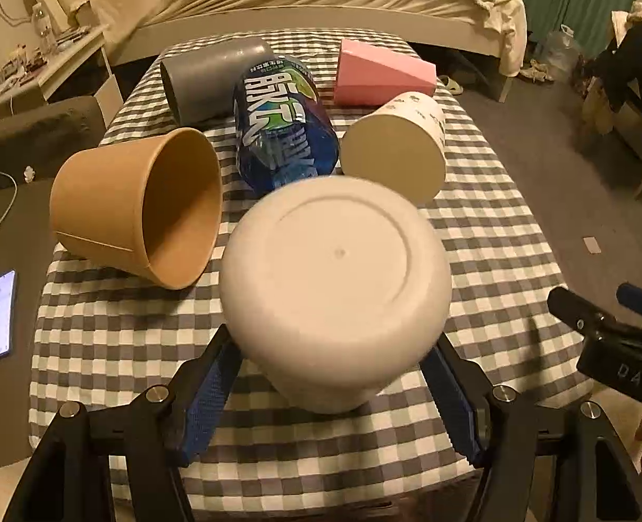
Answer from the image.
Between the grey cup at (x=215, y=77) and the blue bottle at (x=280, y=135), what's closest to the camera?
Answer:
blue bottle
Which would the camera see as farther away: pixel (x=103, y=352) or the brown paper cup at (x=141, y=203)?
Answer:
pixel (x=103, y=352)
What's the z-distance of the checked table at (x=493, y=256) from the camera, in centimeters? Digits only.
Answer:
20.7
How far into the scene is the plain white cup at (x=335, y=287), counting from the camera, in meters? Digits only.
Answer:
0.081
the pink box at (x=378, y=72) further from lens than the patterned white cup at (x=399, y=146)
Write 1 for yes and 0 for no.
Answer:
1
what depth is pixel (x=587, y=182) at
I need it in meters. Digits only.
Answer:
1.052
